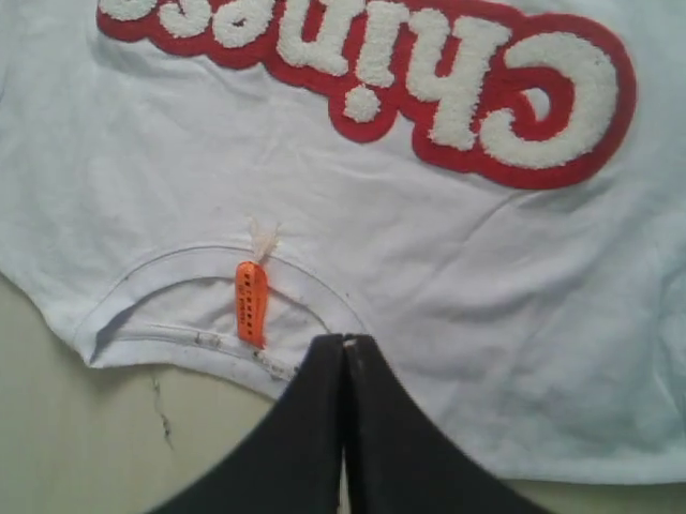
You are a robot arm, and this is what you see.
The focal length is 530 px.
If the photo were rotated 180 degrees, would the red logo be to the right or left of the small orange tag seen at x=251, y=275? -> Left.
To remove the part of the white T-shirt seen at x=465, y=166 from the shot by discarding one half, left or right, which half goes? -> Right.
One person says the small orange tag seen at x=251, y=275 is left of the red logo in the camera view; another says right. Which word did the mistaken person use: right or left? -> Right.
